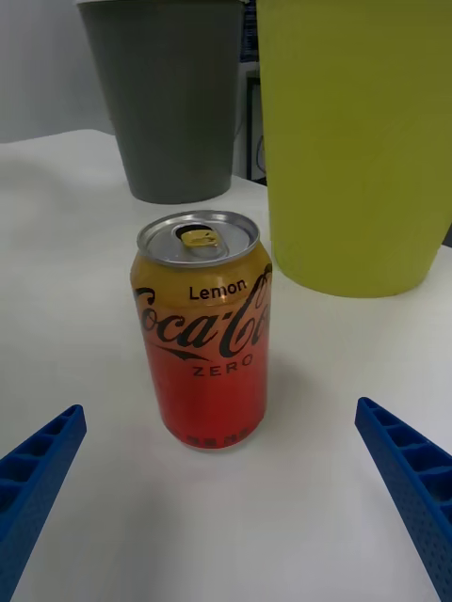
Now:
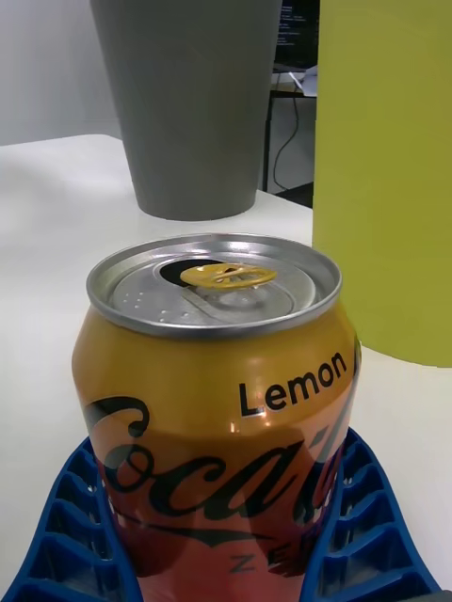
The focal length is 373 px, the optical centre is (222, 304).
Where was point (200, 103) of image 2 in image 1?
[178, 109]
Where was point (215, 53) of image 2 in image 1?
[188, 69]
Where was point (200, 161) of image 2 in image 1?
[181, 155]
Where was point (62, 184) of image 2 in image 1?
[63, 178]
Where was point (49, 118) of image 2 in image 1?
[39, 114]
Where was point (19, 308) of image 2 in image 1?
[46, 274]
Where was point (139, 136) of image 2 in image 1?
[130, 137]
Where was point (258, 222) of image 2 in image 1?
[231, 204]
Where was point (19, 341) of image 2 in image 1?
[51, 296]
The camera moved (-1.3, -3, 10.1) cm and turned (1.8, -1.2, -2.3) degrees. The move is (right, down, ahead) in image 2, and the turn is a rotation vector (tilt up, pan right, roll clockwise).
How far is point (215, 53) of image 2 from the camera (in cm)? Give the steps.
In image 1: (188, 69)
Lens distortion: too large to triangulate
Depth ≈ 34.4 cm
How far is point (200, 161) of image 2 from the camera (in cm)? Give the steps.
In image 1: (181, 155)
Lens distortion: small
Corrected for the turn = (181, 155) rotated by (-1.8, 1.2, 2.3) degrees = (195, 167)
Parallax in y = 167 - 161 = 6 px, too small to triangulate
Depth ≈ 41.2 cm
